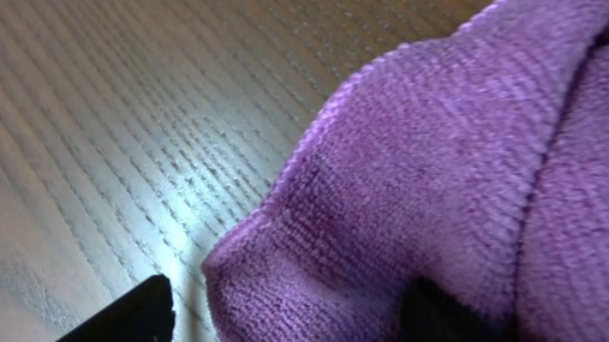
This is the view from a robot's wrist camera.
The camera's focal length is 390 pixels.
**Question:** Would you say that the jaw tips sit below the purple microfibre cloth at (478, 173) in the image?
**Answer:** Yes.

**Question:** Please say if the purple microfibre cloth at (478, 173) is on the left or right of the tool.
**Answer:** For the purple microfibre cloth at (478, 173), it's right.

